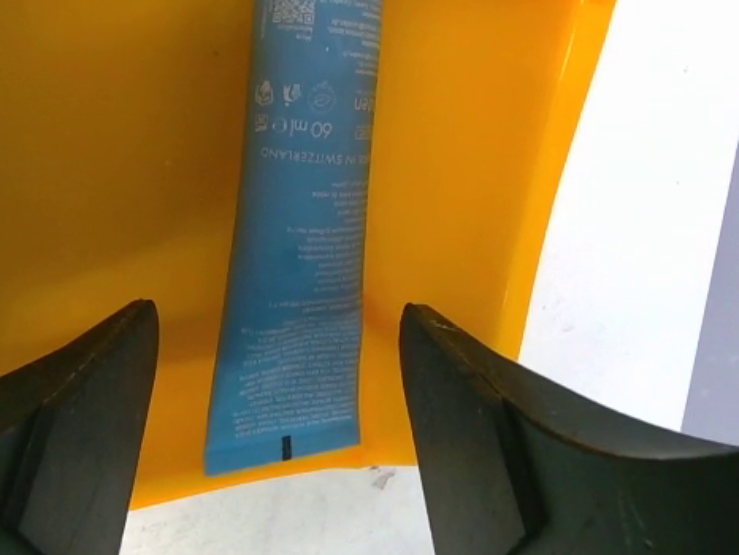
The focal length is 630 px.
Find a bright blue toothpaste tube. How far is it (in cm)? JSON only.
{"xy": [286, 370], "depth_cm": 15.7}
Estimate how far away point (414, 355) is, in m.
0.130
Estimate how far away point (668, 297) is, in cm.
28.9
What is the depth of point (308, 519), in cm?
24.7
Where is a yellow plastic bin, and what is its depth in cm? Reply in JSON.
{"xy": [26, 26], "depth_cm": 14.1}
